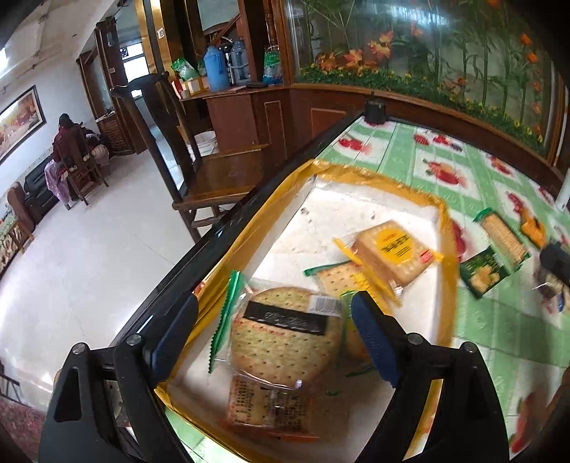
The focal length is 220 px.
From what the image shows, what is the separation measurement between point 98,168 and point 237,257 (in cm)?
313.7

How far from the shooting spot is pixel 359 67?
885mm

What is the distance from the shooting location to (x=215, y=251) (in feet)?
0.748

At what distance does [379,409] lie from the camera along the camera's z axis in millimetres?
108

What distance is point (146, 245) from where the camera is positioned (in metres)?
1.368

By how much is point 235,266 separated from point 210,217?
765 millimetres

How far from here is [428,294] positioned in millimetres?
165

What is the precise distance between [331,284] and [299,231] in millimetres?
84

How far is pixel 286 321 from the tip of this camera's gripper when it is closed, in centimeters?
2.4

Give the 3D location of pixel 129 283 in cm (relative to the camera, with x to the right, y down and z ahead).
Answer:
(-92.0, 31.9, 115.6)

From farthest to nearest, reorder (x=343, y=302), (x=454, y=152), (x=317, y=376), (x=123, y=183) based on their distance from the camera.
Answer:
(x=123, y=183) → (x=454, y=152) → (x=343, y=302) → (x=317, y=376)

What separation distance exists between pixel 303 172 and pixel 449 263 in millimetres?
188

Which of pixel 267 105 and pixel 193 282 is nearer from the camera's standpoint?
pixel 193 282

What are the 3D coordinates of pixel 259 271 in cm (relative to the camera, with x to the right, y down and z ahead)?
(-1.4, 3.6, 20.9)

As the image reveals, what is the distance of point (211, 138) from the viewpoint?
1.678 m

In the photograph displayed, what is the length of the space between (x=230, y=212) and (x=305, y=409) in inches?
9.37

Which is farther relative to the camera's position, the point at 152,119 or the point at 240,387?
the point at 152,119

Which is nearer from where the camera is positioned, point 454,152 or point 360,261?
point 360,261

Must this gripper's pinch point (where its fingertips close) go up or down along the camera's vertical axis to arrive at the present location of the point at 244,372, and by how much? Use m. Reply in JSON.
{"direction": "down", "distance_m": 0.052}

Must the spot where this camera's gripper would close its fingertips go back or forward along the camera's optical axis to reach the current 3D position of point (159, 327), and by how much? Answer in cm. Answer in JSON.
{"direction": "back", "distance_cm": 5.5}

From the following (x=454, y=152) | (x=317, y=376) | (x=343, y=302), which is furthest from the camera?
(x=454, y=152)

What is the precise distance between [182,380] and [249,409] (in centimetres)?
6.7

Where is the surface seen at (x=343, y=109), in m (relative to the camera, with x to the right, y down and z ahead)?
(0.406, -0.722, 1.081)

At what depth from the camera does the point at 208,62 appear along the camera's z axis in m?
1.128

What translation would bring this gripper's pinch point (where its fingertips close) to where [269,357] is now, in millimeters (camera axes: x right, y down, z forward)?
(-3, 41, -12)

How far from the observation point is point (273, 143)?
1407mm

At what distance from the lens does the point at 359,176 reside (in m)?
0.247
